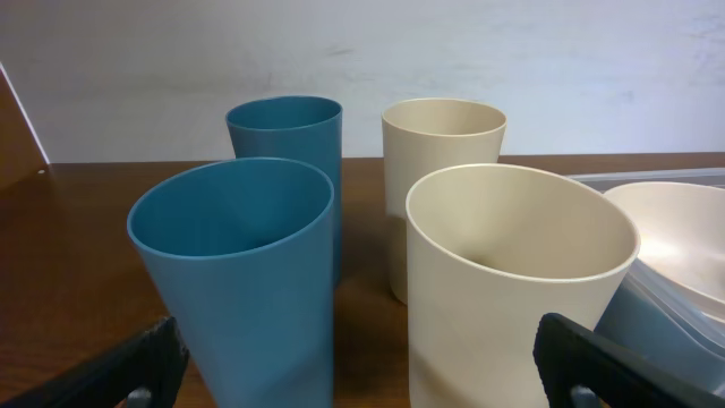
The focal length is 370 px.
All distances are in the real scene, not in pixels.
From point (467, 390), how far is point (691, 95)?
676 mm

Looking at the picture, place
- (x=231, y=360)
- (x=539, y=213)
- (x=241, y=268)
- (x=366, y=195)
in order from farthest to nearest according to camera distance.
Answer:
(x=366, y=195) → (x=539, y=213) → (x=231, y=360) → (x=241, y=268)

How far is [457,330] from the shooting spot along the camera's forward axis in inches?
5.49

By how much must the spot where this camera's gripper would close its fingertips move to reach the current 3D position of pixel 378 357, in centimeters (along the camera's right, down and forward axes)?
(1.3, 8.5, 19.0)

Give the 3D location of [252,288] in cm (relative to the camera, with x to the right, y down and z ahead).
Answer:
(-4.2, 3.1, 13.8)

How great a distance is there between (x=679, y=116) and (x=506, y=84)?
0.292m

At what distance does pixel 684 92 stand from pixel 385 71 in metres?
0.469

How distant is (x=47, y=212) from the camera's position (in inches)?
19.41

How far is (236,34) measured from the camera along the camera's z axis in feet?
1.757

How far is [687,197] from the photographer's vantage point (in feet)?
1.036

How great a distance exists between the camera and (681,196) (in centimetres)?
31.7

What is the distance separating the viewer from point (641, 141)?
60.9cm

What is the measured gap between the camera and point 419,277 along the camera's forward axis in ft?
0.490

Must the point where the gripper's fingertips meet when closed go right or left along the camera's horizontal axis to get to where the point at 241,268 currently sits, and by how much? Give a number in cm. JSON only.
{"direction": "left", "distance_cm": 4.3}

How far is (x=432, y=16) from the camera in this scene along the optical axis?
1.704ft

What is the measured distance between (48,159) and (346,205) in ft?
1.831

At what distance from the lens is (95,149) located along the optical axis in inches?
24.77

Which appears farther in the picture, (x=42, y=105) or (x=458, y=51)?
(x=42, y=105)

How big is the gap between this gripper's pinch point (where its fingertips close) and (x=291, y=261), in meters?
0.054

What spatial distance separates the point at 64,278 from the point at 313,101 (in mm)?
317

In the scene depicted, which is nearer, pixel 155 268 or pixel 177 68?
pixel 155 268

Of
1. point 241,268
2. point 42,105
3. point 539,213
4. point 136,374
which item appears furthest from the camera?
point 42,105

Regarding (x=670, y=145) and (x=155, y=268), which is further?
(x=670, y=145)

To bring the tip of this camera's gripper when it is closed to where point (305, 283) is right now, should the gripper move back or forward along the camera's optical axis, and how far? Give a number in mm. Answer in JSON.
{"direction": "forward", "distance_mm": 58}

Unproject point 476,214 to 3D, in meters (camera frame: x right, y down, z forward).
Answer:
(0.062, 0.005, 0.203)

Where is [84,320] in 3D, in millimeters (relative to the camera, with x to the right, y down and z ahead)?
(-249, 103, 324)

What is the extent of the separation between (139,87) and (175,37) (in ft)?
0.340
